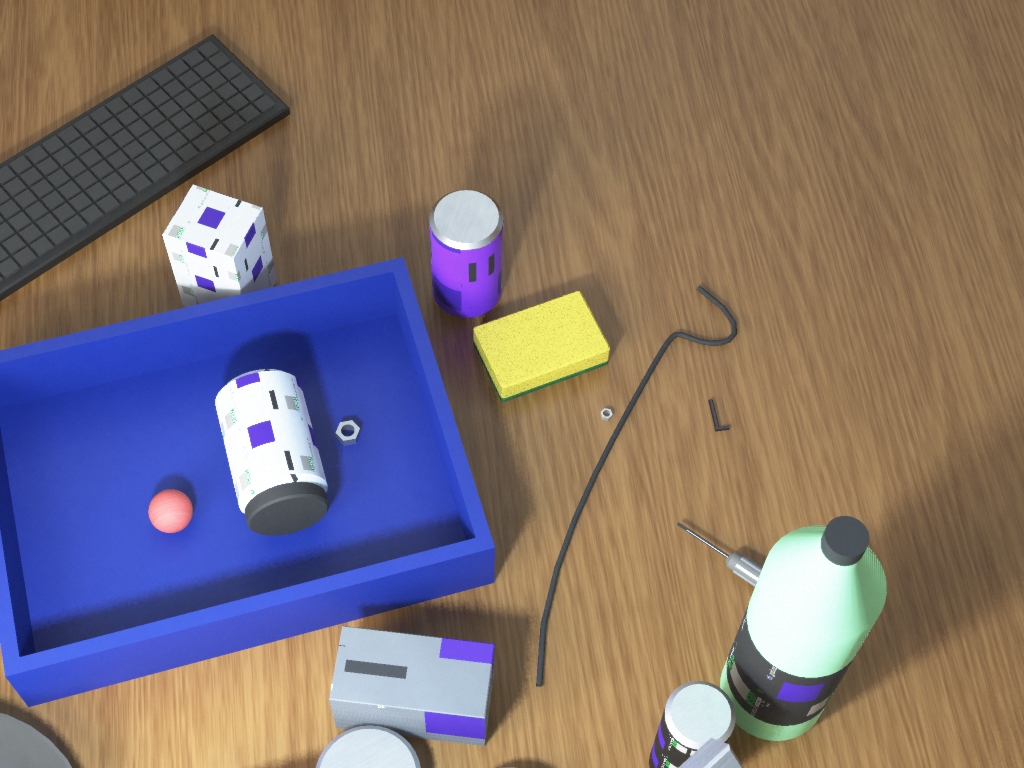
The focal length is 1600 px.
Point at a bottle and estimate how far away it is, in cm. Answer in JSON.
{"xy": [803, 627], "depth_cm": 111.4}
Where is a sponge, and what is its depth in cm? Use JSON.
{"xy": [541, 346], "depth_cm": 146.6}
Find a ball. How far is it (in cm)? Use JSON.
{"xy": [170, 511], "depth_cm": 136.7}
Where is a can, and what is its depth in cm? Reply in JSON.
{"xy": [466, 253], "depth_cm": 141.6}
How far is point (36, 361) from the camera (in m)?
1.408
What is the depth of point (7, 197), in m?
1.553
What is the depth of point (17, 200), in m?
1.551
